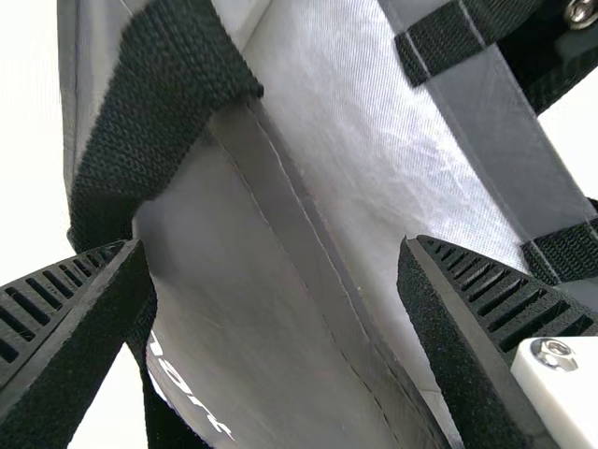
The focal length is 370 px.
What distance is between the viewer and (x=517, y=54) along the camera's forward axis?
6.48 inches

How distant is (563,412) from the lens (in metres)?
0.052

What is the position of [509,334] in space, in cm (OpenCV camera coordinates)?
(4.1, 2.2, 7.1)

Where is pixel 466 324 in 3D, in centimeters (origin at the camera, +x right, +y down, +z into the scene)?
(3.4, 2.1, 7.5)

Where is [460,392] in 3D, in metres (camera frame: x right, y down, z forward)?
(0.033, 0.034, 0.074)

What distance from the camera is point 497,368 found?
0.064 m

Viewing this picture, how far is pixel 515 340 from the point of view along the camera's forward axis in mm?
71

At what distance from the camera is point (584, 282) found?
16.3 cm

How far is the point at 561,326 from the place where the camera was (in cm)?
7.0

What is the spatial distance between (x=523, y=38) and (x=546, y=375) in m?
0.161

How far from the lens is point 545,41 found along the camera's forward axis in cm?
15.8

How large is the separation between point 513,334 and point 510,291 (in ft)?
0.045

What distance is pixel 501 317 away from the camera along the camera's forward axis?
0.076m

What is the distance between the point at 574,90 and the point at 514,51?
32mm

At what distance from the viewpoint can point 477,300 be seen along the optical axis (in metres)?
0.081

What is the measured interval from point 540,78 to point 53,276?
7.88 inches

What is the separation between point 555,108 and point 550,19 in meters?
0.038
